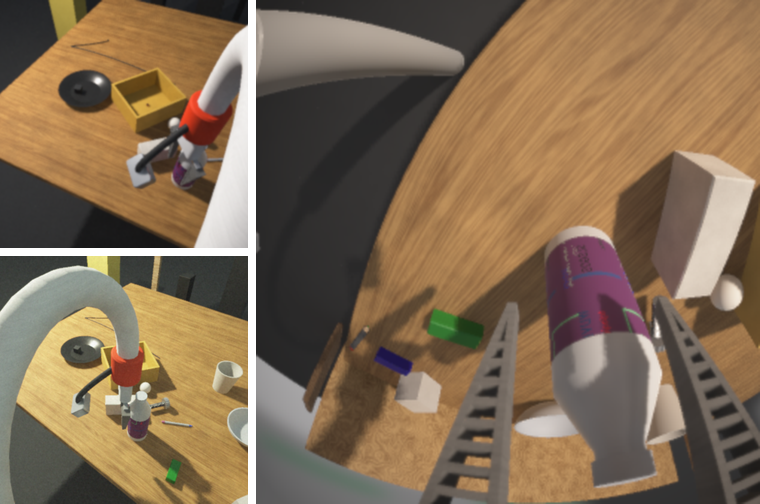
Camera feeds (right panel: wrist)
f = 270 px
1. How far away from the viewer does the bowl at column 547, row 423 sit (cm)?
about 44.4 centimetres
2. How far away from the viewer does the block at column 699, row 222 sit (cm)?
about 13.7 centimetres
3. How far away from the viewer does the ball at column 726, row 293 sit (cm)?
about 20.1 centimetres
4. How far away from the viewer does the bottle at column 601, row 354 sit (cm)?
about 11.4 centimetres
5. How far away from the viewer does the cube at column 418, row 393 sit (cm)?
about 34.1 centimetres
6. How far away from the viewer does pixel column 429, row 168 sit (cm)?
about 18.8 centimetres
